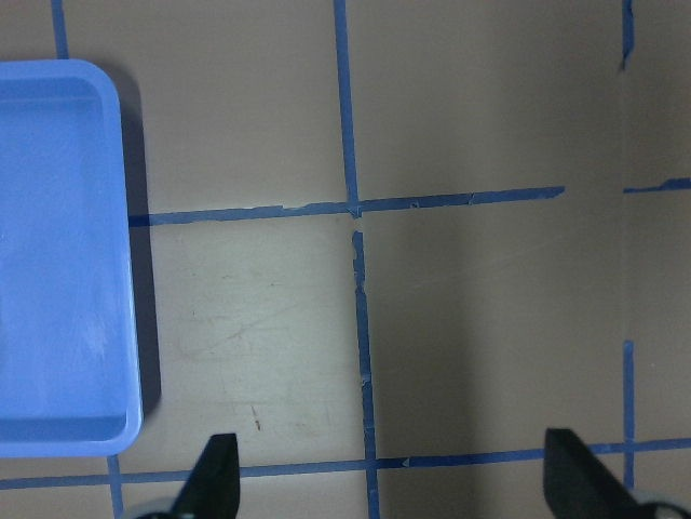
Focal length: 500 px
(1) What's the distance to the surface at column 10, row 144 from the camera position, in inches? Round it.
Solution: 17
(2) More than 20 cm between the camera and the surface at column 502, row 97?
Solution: Yes
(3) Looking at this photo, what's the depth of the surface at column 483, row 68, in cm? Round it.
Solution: 43
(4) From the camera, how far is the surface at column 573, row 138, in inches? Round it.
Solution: 17
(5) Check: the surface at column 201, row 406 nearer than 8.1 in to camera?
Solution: No
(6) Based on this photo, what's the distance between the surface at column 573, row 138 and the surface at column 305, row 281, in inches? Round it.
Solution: 11
